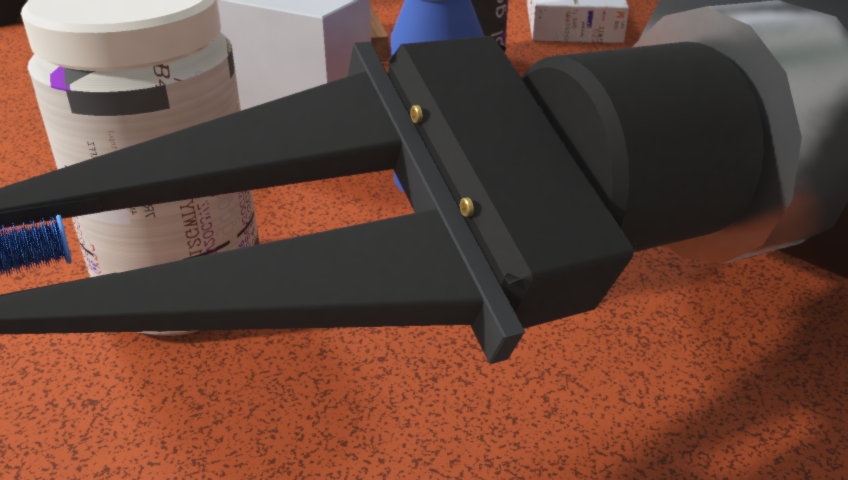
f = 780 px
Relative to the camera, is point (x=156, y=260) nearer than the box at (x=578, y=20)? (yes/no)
yes
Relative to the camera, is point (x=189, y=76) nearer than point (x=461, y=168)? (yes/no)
no
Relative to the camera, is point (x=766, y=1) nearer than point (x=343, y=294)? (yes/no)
no
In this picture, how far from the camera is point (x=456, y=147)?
approximately 8.2in
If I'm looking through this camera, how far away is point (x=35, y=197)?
approximately 7.1in
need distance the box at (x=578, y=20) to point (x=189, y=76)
approximately 15.3in
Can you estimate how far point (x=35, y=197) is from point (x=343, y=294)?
approximately 2.9in
